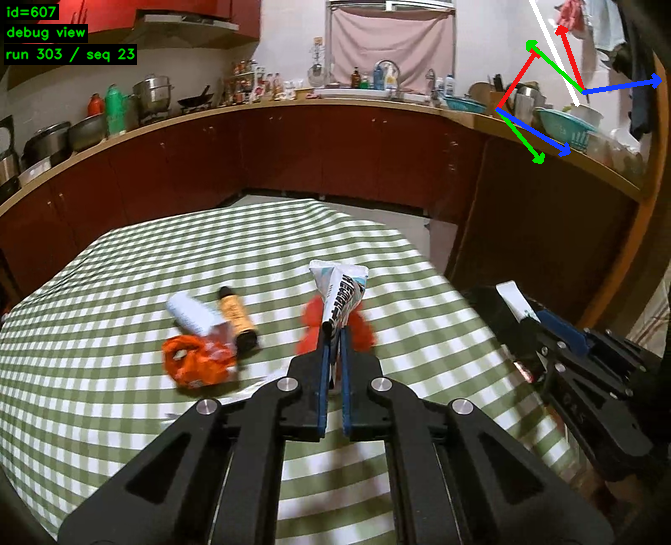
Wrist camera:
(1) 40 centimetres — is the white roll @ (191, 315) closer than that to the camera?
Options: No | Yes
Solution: Yes
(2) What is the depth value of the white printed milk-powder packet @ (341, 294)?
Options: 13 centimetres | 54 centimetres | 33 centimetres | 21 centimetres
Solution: 13 centimetres
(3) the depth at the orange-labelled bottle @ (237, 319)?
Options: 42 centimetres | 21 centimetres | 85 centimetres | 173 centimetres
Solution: 21 centimetres
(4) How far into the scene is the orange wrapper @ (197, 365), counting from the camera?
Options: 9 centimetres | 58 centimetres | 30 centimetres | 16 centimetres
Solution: 16 centimetres
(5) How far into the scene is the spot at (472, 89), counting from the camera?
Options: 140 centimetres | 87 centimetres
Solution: 140 centimetres
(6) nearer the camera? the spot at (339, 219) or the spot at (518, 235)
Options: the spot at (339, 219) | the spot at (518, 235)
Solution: the spot at (339, 219)
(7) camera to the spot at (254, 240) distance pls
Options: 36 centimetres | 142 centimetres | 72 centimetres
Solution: 36 centimetres
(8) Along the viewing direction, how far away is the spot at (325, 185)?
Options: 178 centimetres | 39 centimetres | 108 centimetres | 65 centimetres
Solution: 178 centimetres
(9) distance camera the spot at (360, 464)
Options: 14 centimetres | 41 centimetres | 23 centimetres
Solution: 14 centimetres
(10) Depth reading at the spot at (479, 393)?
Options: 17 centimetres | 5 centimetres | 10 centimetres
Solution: 17 centimetres
